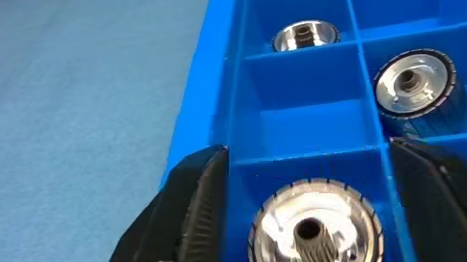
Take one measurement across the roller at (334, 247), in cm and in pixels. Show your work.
True size ~ 4.1 cm
Edges: (249, 247), (382, 247)
Size in pixels = 382 - 249 = 133 px
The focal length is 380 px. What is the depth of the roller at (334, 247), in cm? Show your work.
Distance from the camera = focal length * true size / size in pixels = 380 * 4.1 / 133 = 11.7 cm
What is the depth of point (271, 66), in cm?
17.2
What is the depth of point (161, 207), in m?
0.073
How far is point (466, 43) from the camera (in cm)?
16.1
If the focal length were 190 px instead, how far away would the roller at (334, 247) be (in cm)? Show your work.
Distance from the camera = focal length * true size / size in pixels = 190 * 4.1 / 133 = 5.9 cm
